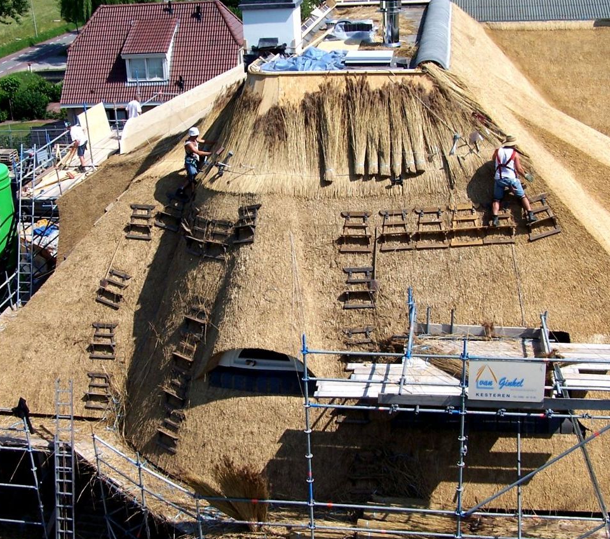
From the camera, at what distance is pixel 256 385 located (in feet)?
47.1

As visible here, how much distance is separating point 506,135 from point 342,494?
6.78 metres

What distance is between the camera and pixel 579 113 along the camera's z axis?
20.6 m

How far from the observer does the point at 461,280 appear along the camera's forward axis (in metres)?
14.1

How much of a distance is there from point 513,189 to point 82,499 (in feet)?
33.4

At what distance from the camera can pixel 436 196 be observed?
571 inches

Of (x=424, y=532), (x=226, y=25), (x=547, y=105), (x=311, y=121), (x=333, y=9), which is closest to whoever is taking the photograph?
(x=424, y=532)

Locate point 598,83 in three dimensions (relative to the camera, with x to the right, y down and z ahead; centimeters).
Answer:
(740, -469, 2104)

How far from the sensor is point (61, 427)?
15956 mm

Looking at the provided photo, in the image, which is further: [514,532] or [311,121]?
[311,121]

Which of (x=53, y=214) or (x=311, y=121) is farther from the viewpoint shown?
(x=53, y=214)

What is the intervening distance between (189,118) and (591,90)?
10095 millimetres

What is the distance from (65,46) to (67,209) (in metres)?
54.5

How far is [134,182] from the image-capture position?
59.3 feet

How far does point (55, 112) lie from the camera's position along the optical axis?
52934 millimetres

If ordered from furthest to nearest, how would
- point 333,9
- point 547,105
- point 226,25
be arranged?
point 226,25 > point 333,9 > point 547,105

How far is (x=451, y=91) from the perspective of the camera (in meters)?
15.0

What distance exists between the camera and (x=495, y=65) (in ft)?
64.3

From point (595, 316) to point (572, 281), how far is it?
670 millimetres

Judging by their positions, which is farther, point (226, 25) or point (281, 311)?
point (226, 25)

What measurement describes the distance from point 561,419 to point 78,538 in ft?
29.6

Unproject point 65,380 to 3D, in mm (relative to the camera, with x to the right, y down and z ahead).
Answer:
(-4730, 2199, 16427)

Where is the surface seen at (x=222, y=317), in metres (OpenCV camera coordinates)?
(-1.45, 0.85, 14.57)
